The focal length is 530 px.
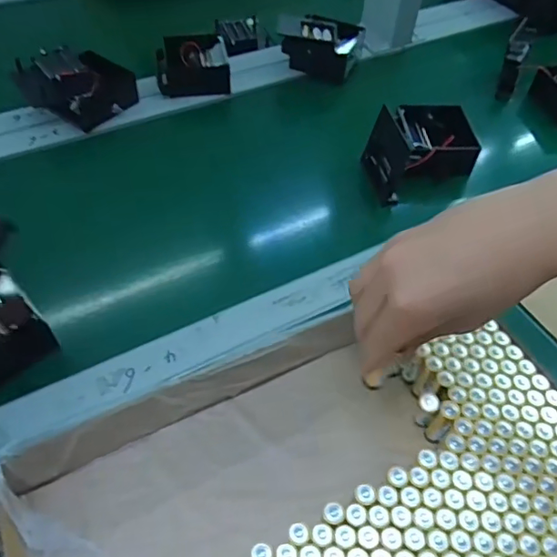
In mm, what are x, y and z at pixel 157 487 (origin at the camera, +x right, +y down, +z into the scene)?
(-86, 149, 376)

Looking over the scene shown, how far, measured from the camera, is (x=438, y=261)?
0.942 ft

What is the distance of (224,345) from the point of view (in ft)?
1.505

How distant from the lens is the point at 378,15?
2.527 feet

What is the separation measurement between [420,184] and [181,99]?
1.072ft

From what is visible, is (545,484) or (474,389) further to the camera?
(474,389)

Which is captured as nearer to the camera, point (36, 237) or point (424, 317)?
point (424, 317)

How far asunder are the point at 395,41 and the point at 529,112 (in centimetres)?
21.8

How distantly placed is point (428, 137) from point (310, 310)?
283mm

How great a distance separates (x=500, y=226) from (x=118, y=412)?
0.893 ft

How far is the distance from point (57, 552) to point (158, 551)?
0.220 feet

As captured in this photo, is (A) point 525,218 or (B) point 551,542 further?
(B) point 551,542

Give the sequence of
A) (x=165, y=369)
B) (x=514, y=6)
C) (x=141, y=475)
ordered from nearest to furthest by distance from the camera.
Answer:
(x=141, y=475) → (x=165, y=369) → (x=514, y=6)

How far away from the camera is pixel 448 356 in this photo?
39.9cm

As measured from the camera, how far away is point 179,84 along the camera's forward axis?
0.690m

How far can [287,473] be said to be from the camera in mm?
376

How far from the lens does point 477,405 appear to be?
1.236 ft

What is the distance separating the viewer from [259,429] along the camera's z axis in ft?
1.312

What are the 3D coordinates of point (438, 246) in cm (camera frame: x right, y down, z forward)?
(8.8, -1.8, 28.8)

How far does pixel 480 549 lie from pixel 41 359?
1.158 ft

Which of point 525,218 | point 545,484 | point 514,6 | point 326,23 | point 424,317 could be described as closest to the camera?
point 525,218

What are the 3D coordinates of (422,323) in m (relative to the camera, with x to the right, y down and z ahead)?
(0.082, 0.026, 0.300)

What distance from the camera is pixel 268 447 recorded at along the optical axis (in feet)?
1.282
